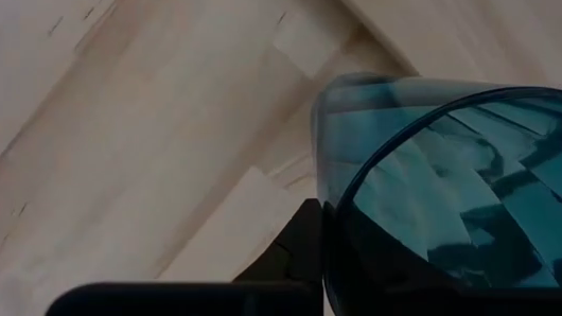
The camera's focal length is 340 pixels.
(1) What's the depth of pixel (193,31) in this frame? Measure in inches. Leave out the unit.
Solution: 10
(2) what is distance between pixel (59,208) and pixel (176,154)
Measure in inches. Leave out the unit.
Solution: 4
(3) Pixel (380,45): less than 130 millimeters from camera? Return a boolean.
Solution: false
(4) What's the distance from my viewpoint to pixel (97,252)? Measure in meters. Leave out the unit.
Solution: 0.26
